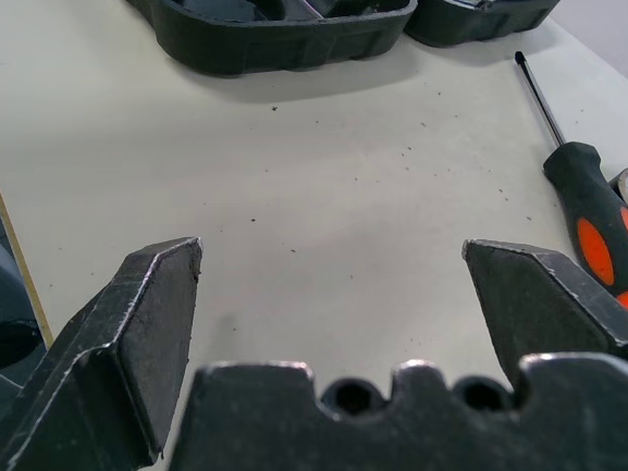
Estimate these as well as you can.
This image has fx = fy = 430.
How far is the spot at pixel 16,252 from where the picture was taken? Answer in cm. The spot at pixel 16,252 sits about 12.2 cm away.
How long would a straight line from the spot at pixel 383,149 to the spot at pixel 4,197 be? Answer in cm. Close to 14.7 cm.
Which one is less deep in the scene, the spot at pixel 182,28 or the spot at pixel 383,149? It's the spot at pixel 182,28.
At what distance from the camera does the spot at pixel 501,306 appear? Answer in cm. I'd estimate 8.9 cm.
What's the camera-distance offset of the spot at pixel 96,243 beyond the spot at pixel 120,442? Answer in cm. The spot at pixel 96,243 sits 6.7 cm further back.
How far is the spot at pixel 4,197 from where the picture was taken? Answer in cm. It's roughly 13.0 cm from the lens.
